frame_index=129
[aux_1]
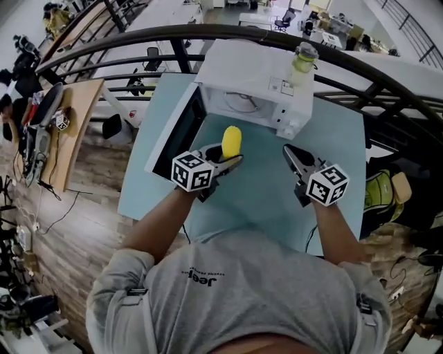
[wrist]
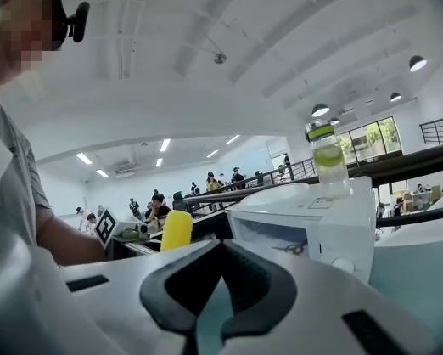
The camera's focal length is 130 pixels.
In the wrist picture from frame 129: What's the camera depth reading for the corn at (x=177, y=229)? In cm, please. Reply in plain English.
20 cm or so.

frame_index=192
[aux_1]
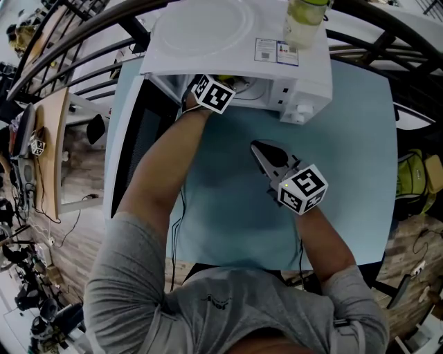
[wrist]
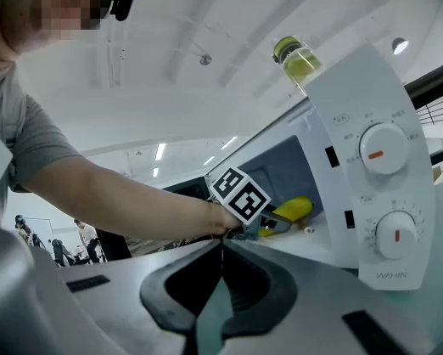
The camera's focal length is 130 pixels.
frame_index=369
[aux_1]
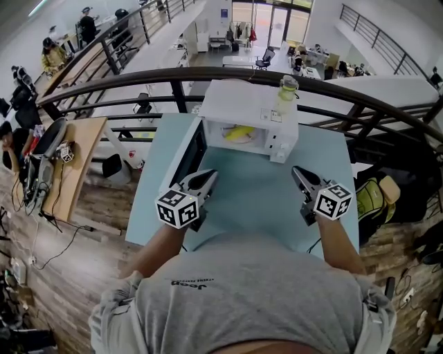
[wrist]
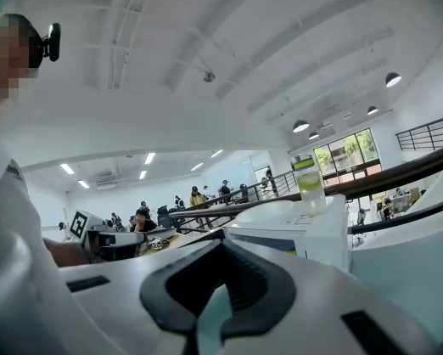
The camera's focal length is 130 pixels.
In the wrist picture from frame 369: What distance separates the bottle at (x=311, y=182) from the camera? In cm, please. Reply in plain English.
Looks like 30 cm.

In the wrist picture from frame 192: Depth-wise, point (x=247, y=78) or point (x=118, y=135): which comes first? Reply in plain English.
Should be point (x=118, y=135).

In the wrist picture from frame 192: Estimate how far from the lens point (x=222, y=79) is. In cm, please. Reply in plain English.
About 279 cm.

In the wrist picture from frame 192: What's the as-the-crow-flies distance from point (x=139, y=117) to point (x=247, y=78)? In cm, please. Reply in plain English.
~296 cm

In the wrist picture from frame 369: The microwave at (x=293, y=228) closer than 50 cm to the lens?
yes

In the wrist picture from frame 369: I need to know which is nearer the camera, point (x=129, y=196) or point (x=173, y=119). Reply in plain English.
Looks like point (x=173, y=119).

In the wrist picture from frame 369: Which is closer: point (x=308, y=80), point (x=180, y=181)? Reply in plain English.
Should be point (x=308, y=80).

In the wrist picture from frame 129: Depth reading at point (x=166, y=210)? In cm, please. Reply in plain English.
Its depth is about 208 cm.

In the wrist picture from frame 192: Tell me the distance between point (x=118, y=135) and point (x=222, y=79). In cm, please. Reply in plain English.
The distance is about 271 cm.

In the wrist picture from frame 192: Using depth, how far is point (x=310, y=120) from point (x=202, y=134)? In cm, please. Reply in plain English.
I get 257 cm.

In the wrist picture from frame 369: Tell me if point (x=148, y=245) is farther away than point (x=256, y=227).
yes

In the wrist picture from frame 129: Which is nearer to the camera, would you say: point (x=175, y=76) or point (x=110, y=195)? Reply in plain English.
Closer: point (x=175, y=76)

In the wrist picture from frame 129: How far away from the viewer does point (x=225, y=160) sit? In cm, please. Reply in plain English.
About 549 cm from the camera.

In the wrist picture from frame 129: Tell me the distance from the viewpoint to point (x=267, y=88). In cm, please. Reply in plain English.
Around 334 cm.

